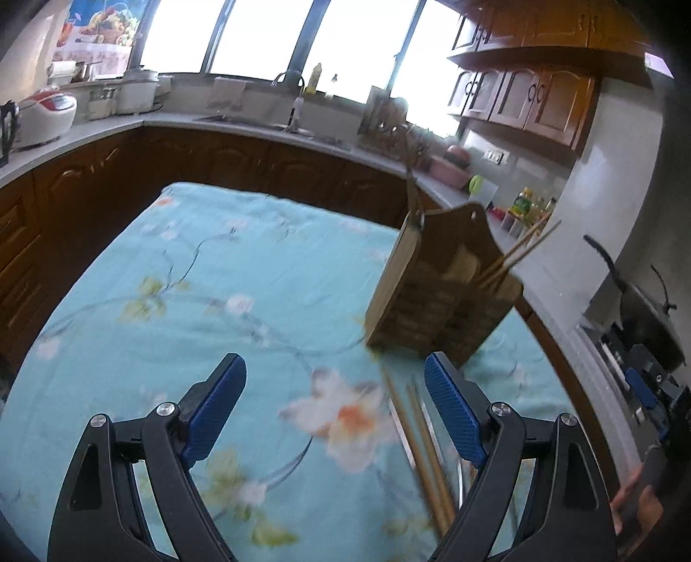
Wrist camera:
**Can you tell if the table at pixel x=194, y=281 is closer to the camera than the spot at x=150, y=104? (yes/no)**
yes

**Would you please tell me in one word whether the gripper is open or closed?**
Open

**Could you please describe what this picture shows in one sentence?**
A black gripper with blue pads is held over a table covered with a light blue floral cloth, on which there are some chopsticks and a brown basket-like holder, in a kitchen with wooden cabinets and a row of windows.

